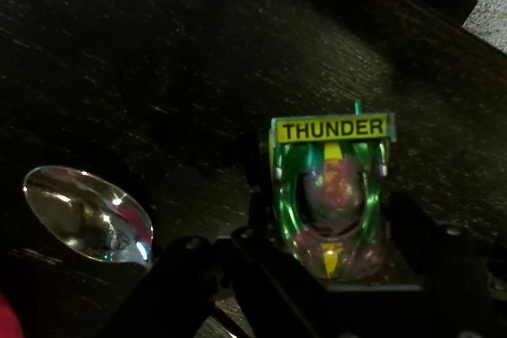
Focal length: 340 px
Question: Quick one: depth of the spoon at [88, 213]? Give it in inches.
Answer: 6.8 in

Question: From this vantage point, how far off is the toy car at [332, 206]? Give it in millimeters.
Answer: 151 mm

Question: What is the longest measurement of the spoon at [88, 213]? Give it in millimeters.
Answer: 67 mm

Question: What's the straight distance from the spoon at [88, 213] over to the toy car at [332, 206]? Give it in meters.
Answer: 0.120 m

